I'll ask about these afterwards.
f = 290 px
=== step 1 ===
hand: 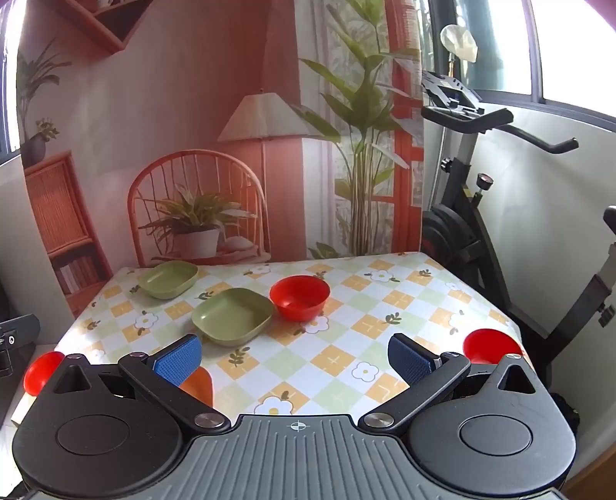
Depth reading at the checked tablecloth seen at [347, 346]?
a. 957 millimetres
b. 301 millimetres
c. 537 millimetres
c
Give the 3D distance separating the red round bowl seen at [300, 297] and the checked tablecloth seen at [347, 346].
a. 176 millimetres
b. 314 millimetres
a
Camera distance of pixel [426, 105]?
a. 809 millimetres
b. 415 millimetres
a
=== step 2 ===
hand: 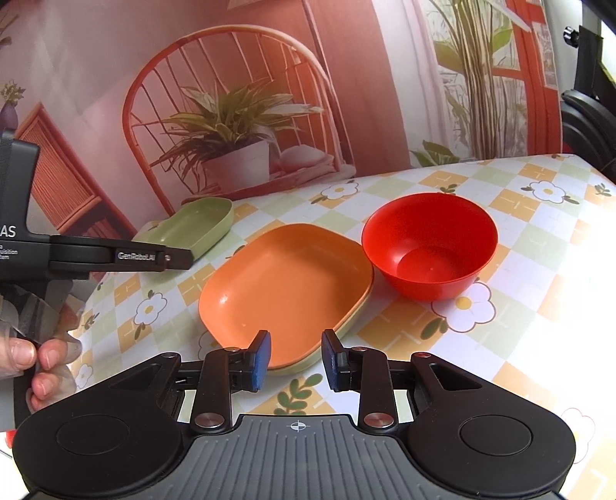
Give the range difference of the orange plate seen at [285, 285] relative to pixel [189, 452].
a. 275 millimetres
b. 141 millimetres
a
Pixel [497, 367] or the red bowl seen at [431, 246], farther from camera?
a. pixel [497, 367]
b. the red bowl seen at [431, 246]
b
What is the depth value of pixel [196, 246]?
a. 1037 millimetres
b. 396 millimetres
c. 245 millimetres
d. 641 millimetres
b
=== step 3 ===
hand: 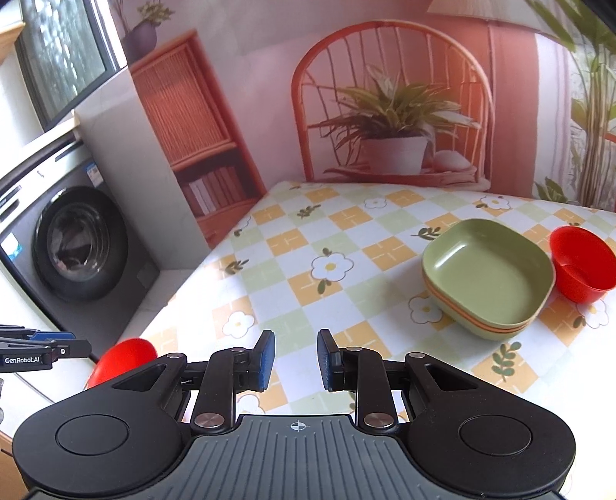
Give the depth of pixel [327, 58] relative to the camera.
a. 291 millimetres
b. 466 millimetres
b
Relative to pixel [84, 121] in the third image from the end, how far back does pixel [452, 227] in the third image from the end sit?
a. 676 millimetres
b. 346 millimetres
b
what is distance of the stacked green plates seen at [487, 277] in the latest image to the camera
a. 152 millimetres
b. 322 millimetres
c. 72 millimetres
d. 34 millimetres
b
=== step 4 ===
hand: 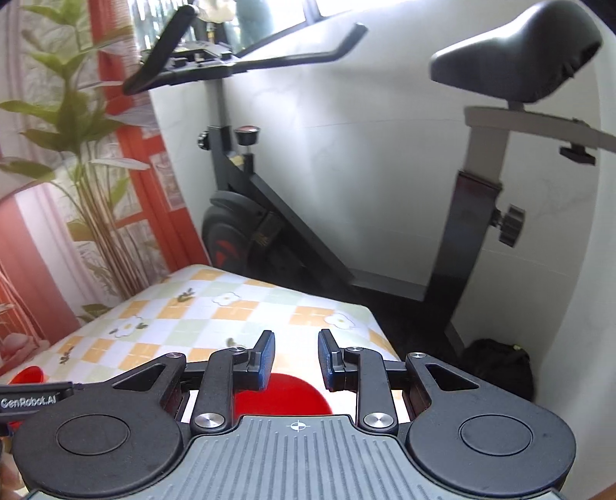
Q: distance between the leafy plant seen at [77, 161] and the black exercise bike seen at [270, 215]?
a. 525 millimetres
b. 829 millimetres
a
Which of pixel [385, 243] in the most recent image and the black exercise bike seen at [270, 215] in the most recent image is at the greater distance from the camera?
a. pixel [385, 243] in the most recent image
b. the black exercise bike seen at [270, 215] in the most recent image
a
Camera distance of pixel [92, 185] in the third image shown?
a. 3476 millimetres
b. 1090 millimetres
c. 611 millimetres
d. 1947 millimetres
b
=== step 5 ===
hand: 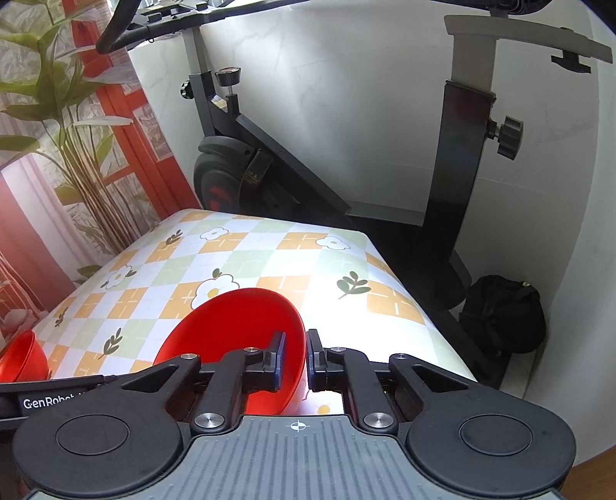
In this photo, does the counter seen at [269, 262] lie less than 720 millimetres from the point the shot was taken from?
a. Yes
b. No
a
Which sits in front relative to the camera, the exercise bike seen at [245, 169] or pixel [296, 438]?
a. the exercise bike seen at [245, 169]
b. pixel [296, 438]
b
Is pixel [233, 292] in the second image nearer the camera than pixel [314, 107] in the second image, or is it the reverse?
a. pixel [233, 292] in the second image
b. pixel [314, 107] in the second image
a
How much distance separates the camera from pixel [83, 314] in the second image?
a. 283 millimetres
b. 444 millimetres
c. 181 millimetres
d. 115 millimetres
b
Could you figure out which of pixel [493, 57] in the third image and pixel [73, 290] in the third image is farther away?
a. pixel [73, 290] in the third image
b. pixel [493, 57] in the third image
a
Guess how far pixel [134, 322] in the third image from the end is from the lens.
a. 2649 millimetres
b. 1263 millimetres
b
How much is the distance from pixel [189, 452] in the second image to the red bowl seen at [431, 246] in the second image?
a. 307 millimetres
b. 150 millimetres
a
